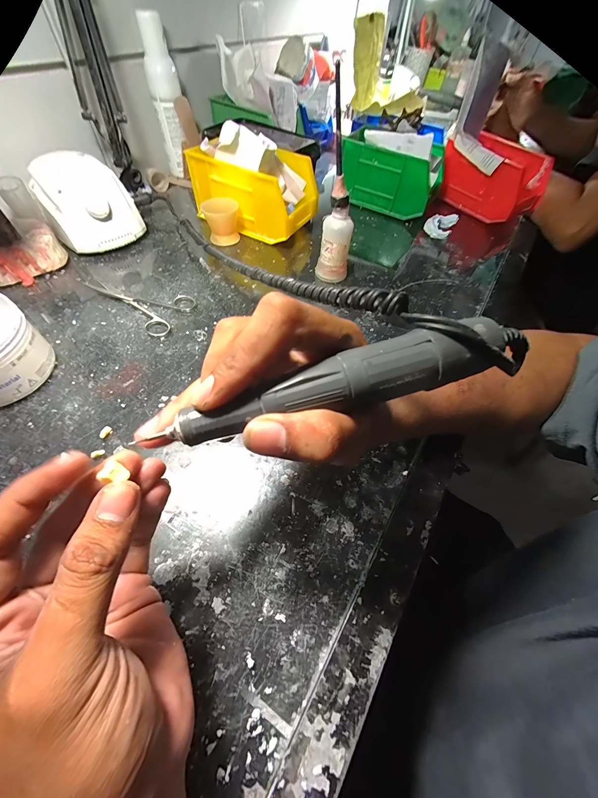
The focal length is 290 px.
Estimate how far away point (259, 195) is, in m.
0.386
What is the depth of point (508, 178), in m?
0.466
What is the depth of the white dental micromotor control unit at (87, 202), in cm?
39.3
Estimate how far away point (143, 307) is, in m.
0.346
